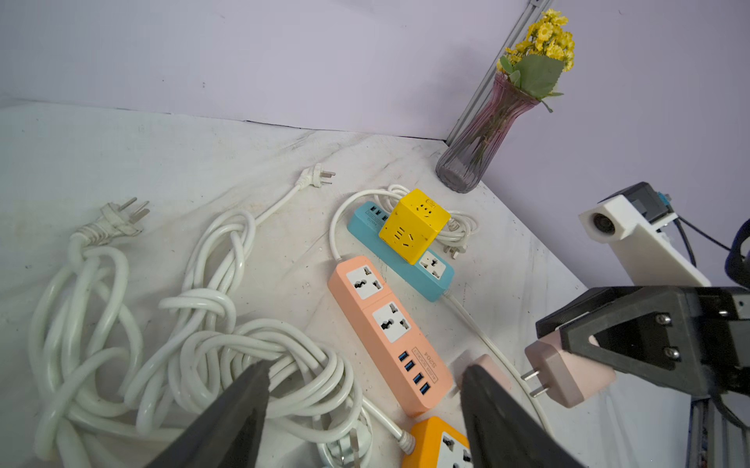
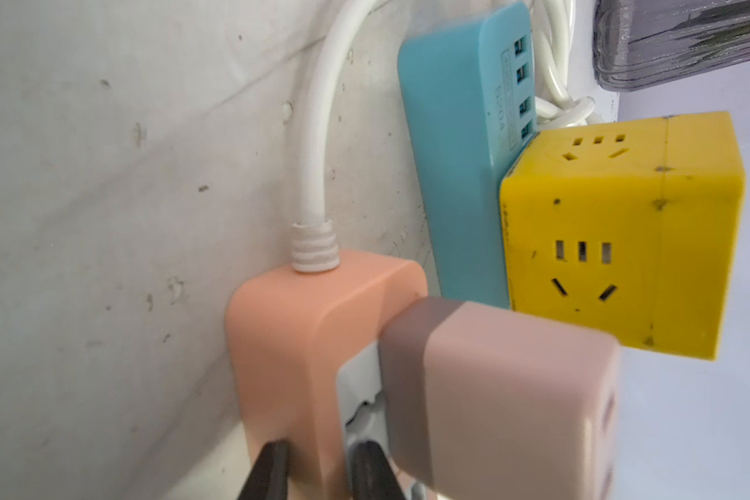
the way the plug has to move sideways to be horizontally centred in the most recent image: left.
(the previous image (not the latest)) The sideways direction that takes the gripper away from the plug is right.
